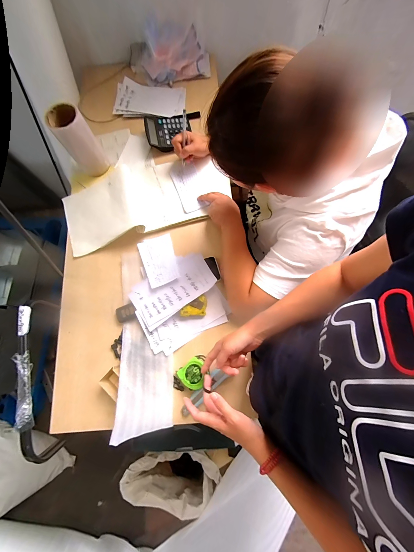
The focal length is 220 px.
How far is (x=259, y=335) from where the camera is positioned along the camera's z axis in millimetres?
416

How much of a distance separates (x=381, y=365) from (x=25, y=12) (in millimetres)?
1052

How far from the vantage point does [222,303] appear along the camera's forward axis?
57.5 cm

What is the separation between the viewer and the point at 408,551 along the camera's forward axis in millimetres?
131

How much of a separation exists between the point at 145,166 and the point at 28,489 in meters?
1.423

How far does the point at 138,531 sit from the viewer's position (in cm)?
103.4

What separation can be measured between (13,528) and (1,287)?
3.556 ft

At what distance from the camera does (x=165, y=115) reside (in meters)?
0.736

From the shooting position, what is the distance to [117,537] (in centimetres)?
100.5

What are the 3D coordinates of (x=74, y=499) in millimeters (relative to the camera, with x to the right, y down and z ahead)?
(-646, 1088, 1055)

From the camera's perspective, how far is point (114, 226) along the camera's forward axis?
0.596 metres

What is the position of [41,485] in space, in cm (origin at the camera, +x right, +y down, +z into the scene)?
(-78.2, 99.0, 102.2)

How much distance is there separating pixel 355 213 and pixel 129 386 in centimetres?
59.8

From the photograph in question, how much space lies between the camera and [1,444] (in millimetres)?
941

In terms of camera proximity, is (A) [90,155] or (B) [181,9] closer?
(A) [90,155]

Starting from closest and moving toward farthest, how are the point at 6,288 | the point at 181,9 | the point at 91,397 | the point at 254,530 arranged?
the point at 91,397
the point at 181,9
the point at 254,530
the point at 6,288

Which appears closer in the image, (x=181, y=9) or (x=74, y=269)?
(x=74, y=269)

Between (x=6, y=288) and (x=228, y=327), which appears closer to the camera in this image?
(x=228, y=327)

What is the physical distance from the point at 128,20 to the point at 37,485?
1909 millimetres

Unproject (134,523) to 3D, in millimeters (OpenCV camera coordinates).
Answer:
(-351, 1202, 1049)

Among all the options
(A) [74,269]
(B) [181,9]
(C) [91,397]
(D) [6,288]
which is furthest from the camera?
(D) [6,288]

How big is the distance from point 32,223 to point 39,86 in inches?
36.09

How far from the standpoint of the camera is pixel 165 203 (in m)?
0.646
